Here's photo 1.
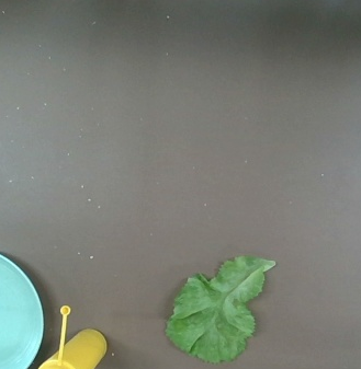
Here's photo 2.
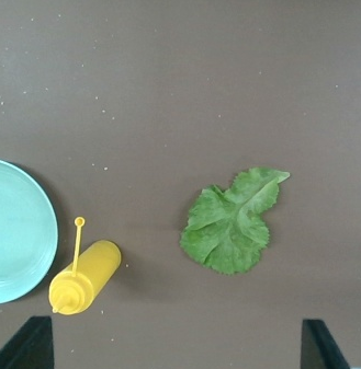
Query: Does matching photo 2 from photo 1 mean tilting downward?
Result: yes
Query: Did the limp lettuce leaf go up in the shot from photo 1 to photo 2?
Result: yes
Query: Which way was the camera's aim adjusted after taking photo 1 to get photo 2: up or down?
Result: down
